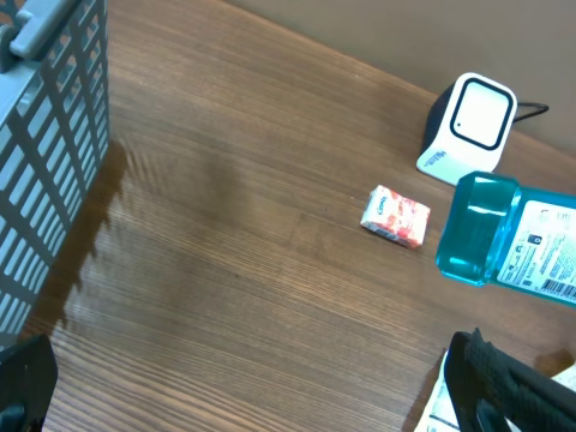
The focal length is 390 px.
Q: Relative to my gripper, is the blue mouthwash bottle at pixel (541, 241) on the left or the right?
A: right
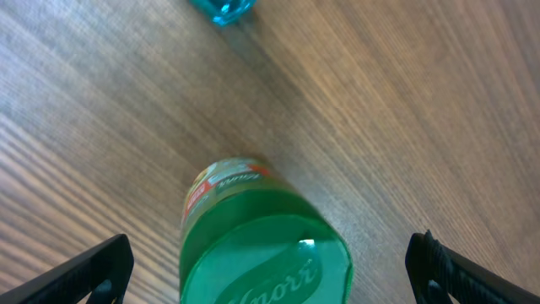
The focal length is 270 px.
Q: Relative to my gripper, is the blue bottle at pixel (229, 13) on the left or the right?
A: left
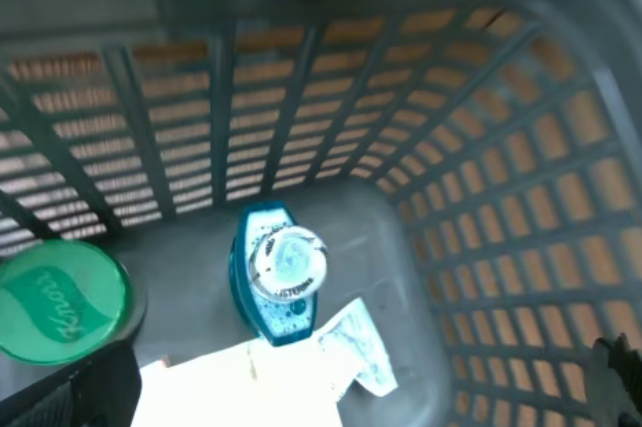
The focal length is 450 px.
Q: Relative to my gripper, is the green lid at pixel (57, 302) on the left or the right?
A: left
